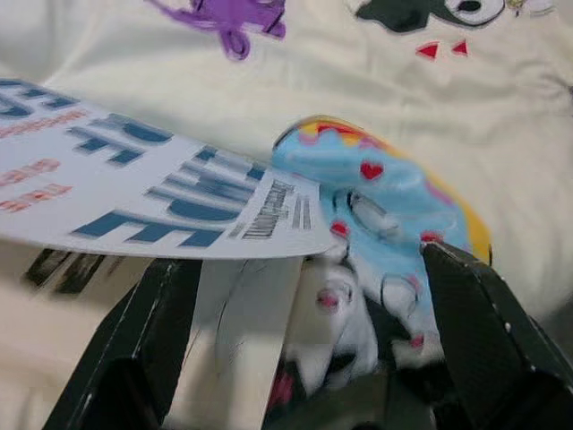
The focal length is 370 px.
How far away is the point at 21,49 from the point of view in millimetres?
210

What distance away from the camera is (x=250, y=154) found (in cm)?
22.3

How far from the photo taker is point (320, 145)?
0.223m

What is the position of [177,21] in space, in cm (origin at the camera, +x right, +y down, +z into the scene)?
(-7.6, -12.9, 24.3)

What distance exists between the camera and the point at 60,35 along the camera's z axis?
0.728 ft

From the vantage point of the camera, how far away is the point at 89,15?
234 mm

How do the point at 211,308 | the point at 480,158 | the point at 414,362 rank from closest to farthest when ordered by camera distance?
the point at 211,308, the point at 414,362, the point at 480,158

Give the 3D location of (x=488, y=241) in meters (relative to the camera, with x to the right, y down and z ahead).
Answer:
(0.124, 0.017, 0.227)

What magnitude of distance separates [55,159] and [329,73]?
0.188m

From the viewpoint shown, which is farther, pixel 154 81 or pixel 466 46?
pixel 466 46

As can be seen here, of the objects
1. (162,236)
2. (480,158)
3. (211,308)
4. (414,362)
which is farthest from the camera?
(480,158)

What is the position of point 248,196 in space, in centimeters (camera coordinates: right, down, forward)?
(-2.1, -0.9, 18.6)

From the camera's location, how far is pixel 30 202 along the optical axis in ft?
0.389

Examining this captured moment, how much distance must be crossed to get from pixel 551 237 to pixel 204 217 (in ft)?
0.777

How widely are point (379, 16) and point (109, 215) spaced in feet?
1.106

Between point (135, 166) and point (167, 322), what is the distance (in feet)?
0.377

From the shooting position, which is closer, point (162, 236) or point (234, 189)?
point (162, 236)

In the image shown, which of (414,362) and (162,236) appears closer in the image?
(162,236)

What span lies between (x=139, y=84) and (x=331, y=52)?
0.146 meters

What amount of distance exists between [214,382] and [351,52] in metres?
0.260

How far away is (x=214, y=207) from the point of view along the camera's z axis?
0.162 metres

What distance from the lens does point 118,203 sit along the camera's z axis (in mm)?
136

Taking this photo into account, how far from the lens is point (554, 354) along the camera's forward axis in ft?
0.213
